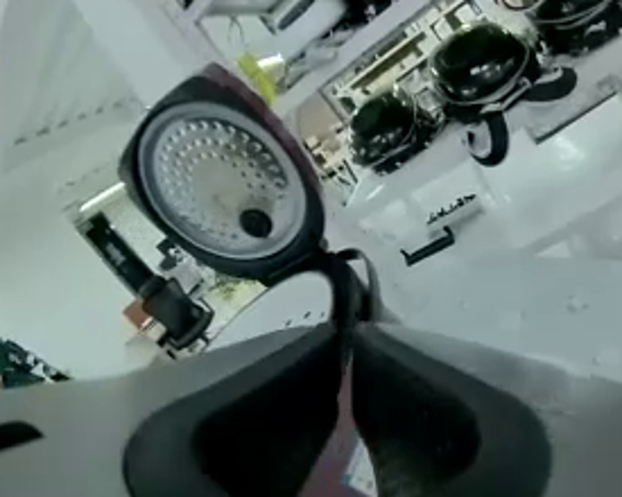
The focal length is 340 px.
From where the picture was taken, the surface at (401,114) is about 1.110 m away.
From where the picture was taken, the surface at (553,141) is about 1.254 m away.
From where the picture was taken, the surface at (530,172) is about 1.246 m away.
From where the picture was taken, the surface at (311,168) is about 0.390 m away.
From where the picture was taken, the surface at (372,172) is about 1.293 m away.
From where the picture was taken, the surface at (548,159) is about 1.201 m away.
